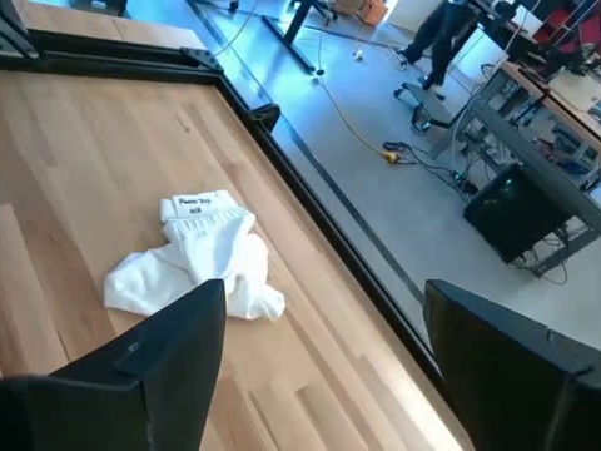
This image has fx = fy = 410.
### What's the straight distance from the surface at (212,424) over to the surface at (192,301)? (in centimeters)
31.9cm

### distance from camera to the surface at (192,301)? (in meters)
0.090m

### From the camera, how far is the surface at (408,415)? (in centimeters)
46.8cm

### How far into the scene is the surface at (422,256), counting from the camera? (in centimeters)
232.1cm

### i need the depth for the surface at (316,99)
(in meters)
2.980m

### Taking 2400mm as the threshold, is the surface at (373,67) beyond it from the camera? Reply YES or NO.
YES

